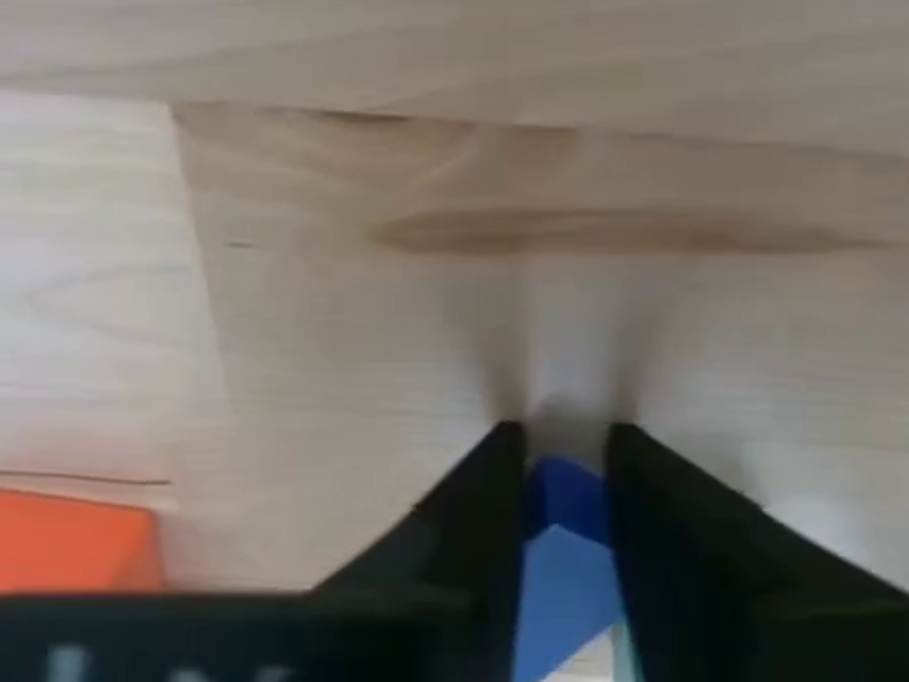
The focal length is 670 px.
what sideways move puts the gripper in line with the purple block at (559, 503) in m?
left: 0.003 metres
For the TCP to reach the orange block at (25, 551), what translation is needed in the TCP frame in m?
left: 0.088 metres, down: 0.015 metres and back: 0.009 metres
